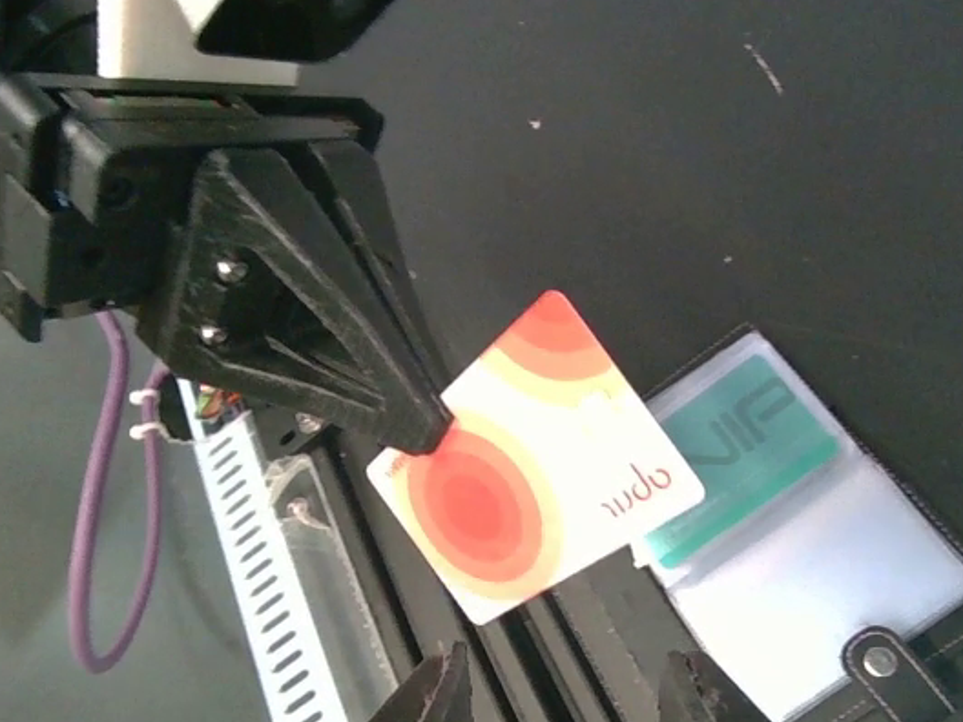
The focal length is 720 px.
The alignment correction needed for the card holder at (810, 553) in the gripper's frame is 9.5 centimeters right and 8.6 centimeters down.
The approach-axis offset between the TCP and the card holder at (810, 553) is 15.5 centimeters.
